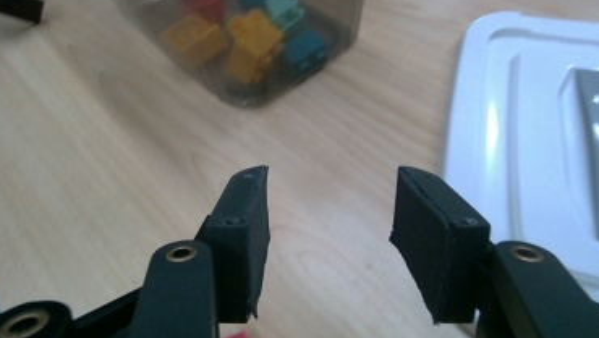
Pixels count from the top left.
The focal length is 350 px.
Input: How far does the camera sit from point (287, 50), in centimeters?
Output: 22.1 cm.
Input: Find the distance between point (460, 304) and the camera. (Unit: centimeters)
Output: 7.4 cm.
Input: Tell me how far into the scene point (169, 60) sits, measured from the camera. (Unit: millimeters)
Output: 285 mm.
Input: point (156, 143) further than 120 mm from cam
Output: Yes.
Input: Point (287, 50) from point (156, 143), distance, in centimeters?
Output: 10.5 cm.
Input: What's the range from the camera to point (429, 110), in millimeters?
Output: 230 mm.
